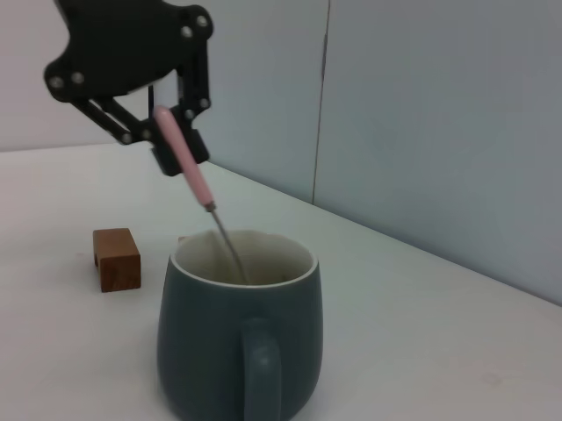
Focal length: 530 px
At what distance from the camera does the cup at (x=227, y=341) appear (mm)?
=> Around 246 mm
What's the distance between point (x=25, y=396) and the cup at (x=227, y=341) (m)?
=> Around 0.132 m
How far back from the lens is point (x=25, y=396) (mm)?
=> Around 294 mm
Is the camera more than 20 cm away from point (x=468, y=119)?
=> Yes
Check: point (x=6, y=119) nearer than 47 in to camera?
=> Yes
